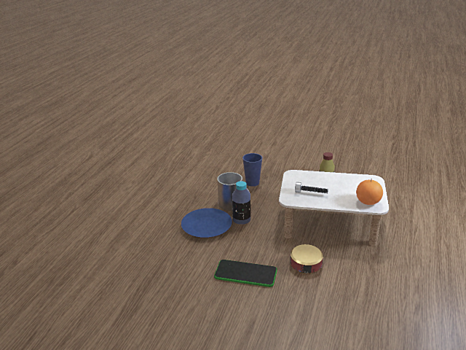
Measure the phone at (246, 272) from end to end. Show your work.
True span ≈ 15.2 cm
Edges: (217, 268), (275, 277)
Span in the image = √((275 - 217)² + (277 - 268)²) = 59 px
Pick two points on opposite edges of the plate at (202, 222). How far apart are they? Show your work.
True span ≈ 14.9 cm
Edges: (181, 225), (231, 219)
Span in the image = √((231 - 181)² + (225 - 219)²) = 50 px
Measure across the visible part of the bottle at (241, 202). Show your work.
True span ≈ 13.3 cm
Edges: (241, 181), (241, 224)
Span in the image = 224 - 181 = 43 px
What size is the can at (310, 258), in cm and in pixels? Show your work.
True span ≈ 8.0 cm
Edges: (291, 257), (322, 260)
Span in the image = √((322 - 291)² + (260 - 257)²) = 31 px
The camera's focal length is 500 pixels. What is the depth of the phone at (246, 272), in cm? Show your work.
Distance from the camera = focal length · true span / span in the image = 500 · 15.2 / 59 = 128.8 cm
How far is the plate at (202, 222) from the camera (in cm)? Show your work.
Distance from the camera = focal length · true span / span in the image = 500 · 14.9 / 50 = 149.0 cm
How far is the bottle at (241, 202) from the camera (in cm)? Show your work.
Distance from the camera = focal length · true span / span in the image = 500 · 13.3 / 43 = 154.7 cm
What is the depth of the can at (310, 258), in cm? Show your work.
Distance from the camera = focal length · true span / span in the image = 500 · 8.0 / 31 = 129.0 cm
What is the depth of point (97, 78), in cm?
270.9
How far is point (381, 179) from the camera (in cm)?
146.9
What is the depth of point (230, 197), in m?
1.524
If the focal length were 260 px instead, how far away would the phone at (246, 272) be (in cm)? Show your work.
Distance from the camera = focal length · true span / span in the image = 260 · 15.2 / 59 = 67.0 cm
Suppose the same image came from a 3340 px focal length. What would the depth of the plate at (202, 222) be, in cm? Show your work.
Distance from the camera = focal length · true span / span in the image = 3340 · 14.9 / 50 = 995.3 cm
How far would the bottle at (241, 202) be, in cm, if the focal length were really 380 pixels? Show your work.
Distance from the camera = focal length · true span / span in the image = 380 · 13.3 / 43 = 117.5 cm
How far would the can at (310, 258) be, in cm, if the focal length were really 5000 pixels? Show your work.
Distance from the camera = focal length · true span / span in the image = 5000 · 8.0 / 31 = 1290.3 cm
